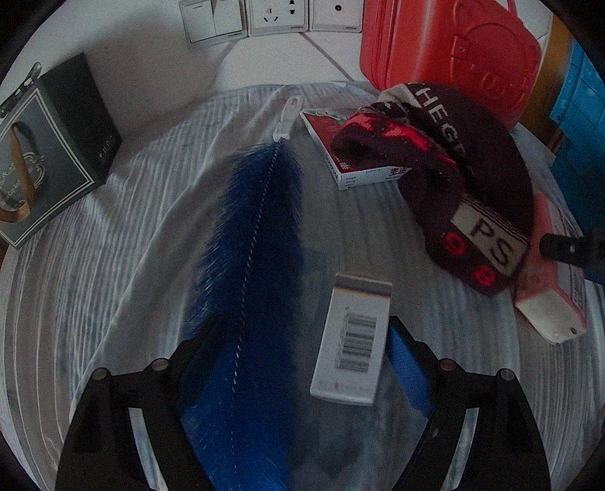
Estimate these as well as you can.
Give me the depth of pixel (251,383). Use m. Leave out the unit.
0.105
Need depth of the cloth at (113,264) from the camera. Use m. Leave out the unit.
0.147
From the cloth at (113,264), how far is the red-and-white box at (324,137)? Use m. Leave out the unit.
0.210
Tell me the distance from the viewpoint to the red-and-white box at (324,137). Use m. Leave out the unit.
0.180
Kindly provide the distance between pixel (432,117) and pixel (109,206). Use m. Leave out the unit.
0.317
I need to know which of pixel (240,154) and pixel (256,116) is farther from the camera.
pixel (256,116)
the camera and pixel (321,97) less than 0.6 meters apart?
yep
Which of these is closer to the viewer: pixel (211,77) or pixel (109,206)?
pixel (109,206)
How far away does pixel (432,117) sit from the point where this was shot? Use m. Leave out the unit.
0.144
